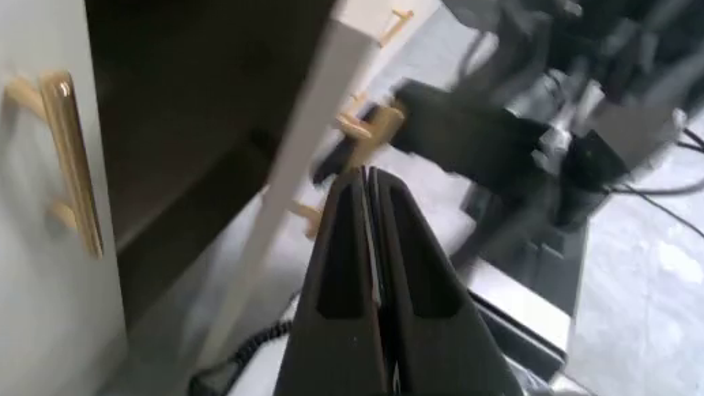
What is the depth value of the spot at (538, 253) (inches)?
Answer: That's 20.4 in.
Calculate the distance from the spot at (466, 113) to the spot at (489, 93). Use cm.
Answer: roughly 1.8 cm
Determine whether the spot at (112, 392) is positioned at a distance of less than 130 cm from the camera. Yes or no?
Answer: yes
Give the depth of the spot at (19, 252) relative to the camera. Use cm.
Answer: It's 22.0 cm away.
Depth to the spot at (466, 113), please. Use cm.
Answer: It's 28.1 cm away.
